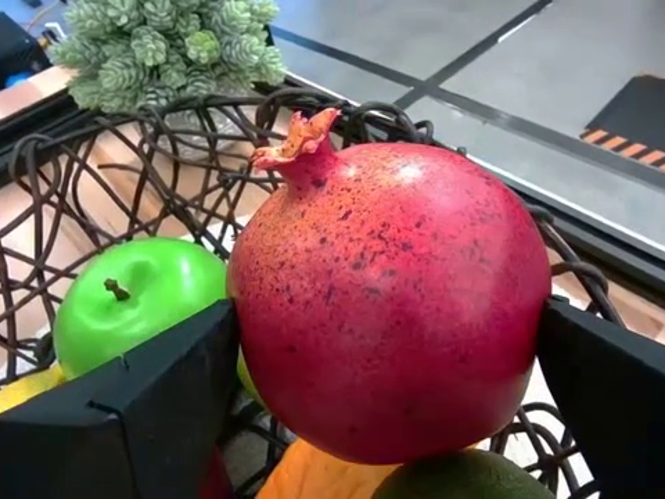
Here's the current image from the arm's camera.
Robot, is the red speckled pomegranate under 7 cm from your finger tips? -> yes
